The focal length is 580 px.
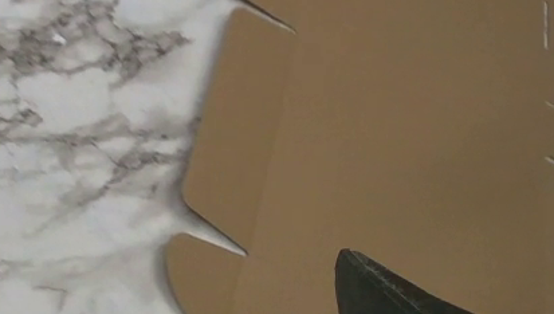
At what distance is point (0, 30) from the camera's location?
1.106ft

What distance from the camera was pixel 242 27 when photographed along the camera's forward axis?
0.43m

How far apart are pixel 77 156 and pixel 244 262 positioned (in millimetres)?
122

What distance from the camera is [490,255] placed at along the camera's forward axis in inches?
18.36

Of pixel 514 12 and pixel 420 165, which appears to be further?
pixel 514 12

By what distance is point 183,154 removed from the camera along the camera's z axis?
1.209 feet

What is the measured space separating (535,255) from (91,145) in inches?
14.14

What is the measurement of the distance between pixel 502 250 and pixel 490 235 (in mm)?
15

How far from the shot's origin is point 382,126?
461 millimetres

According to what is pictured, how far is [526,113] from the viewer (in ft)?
1.80

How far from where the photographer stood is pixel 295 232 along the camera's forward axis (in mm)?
389

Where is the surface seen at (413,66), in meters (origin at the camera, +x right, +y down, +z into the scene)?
(0.109, -0.073, 0.502)

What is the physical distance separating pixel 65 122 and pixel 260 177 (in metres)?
0.13

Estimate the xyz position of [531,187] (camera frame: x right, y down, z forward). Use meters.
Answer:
(0.209, 0.026, 0.518)

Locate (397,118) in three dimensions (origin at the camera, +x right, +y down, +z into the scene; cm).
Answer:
(9.1, -2.9, 47.1)

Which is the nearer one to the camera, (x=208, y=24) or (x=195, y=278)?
(x=195, y=278)

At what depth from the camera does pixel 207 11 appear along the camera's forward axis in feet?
1.37

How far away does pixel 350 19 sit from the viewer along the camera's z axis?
19.10 inches

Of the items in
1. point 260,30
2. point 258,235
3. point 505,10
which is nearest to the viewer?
point 258,235

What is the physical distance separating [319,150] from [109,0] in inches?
7.01

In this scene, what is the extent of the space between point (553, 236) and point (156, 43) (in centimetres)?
35.7

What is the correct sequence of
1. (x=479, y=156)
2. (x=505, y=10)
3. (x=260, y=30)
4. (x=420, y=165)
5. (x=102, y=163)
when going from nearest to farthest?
1. (x=102, y=163)
2. (x=260, y=30)
3. (x=420, y=165)
4. (x=479, y=156)
5. (x=505, y=10)

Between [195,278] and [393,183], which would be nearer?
[195,278]
